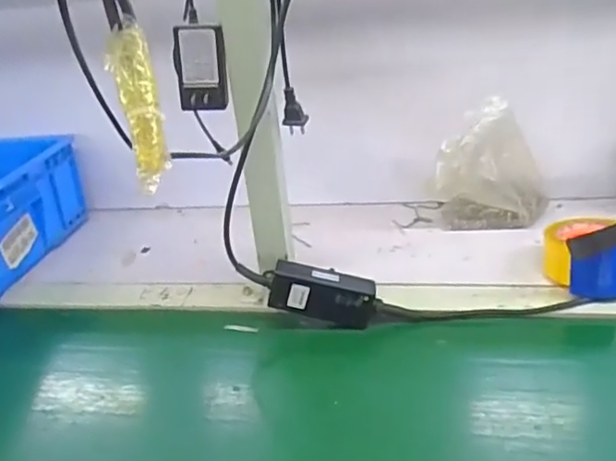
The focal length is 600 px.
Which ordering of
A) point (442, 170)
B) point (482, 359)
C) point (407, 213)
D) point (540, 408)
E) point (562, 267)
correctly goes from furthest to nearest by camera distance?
point (407, 213) → point (442, 170) → point (562, 267) → point (482, 359) → point (540, 408)

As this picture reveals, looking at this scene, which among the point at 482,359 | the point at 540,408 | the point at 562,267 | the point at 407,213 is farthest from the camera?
the point at 407,213

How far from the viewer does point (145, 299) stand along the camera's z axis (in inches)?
30.14

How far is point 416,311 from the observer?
2.269ft

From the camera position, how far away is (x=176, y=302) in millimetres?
757

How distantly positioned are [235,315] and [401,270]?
221 mm

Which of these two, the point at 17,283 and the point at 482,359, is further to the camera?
the point at 17,283

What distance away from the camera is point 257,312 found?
73.3 centimetres

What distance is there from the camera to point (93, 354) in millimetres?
701

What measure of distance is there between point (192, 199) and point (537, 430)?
0.68 metres

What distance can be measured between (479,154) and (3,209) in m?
0.65

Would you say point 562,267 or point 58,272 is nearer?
point 562,267

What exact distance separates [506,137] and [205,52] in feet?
1.42

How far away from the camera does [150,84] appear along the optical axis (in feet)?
0.84

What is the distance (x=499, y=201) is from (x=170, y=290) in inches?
17.91

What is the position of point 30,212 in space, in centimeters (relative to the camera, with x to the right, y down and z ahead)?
(-41.1, -2.7, 87.1)

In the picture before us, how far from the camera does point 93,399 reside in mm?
623

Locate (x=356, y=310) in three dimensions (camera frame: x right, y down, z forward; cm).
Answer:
(5.4, 8.9, 67.3)

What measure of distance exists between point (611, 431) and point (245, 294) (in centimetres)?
41.7

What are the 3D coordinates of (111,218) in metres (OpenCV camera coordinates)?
(-0.338, -0.021, 1.020)

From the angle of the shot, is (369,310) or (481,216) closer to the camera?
(369,310)

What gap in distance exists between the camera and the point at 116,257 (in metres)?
0.88

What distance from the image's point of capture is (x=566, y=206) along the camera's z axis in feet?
2.94
